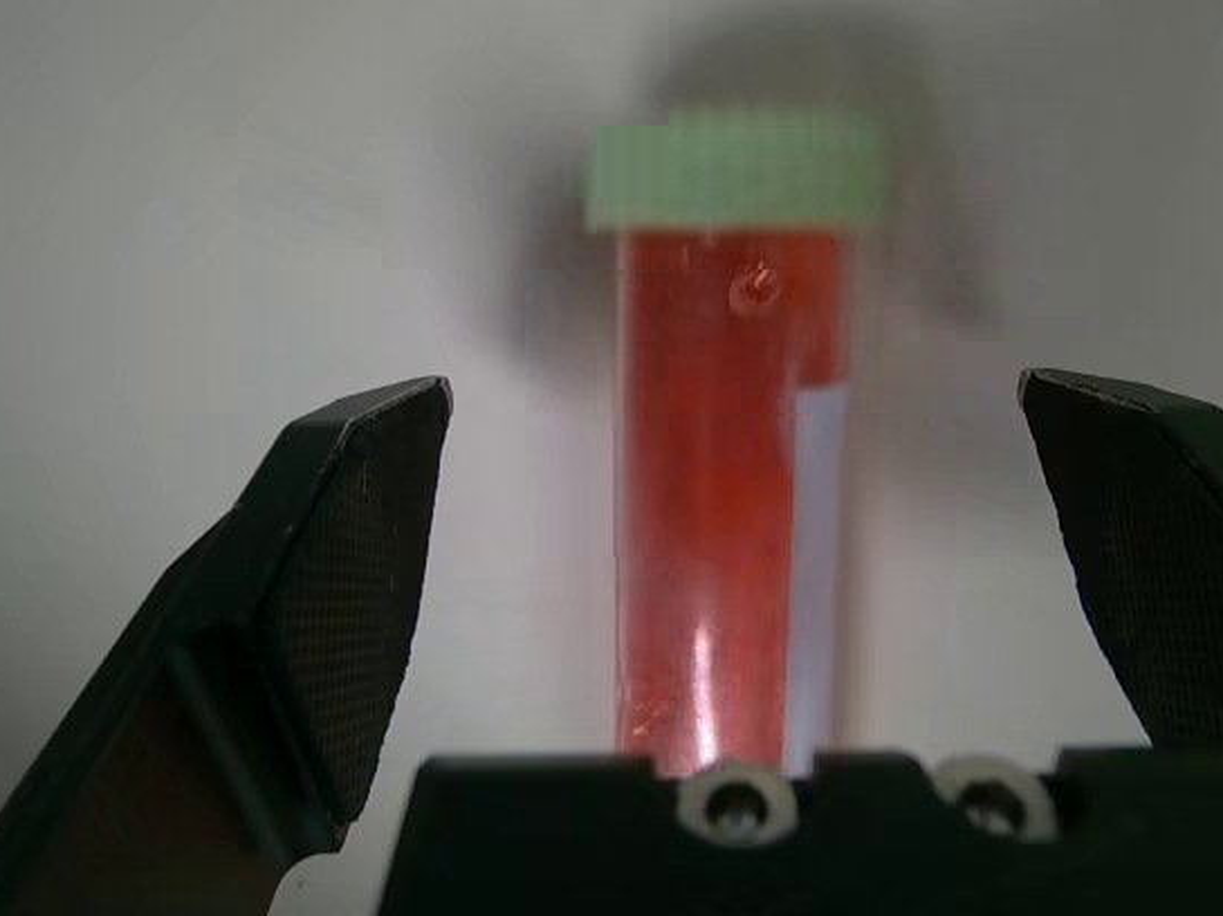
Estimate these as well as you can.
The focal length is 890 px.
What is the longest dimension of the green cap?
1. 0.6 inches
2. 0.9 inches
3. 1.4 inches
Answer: 3. 1.4 inches
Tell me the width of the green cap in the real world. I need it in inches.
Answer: 0.5 inches
